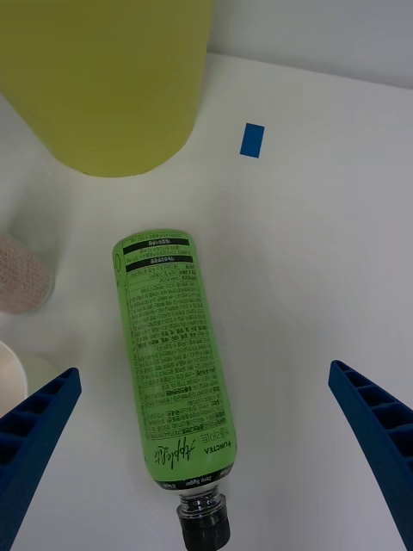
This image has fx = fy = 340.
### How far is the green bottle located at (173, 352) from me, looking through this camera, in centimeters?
21.1

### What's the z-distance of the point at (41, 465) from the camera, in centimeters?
10.5

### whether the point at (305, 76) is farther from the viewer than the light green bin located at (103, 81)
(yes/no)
Yes

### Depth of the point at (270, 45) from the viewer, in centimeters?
34.8

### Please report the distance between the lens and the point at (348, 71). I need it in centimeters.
36.1

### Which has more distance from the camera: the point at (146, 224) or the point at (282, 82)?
point at (282, 82)

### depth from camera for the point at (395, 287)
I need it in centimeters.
30.1

